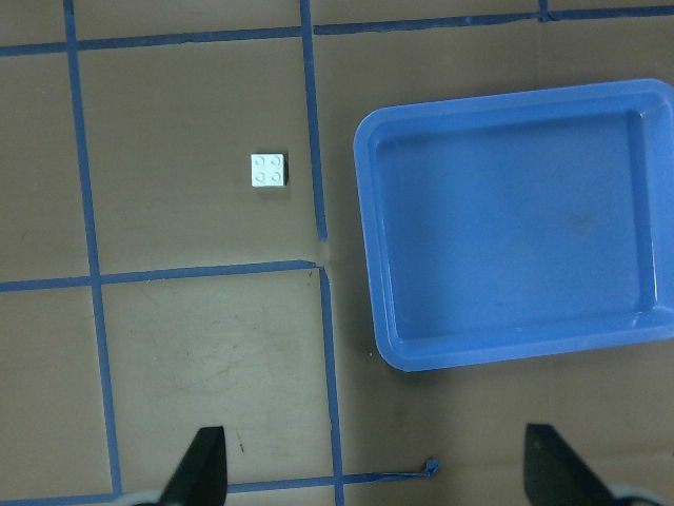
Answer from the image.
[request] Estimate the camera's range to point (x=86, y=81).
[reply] I'd estimate 499mm.
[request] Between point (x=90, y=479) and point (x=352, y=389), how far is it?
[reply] 298mm
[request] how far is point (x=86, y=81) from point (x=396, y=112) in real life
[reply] Looks like 317mm.
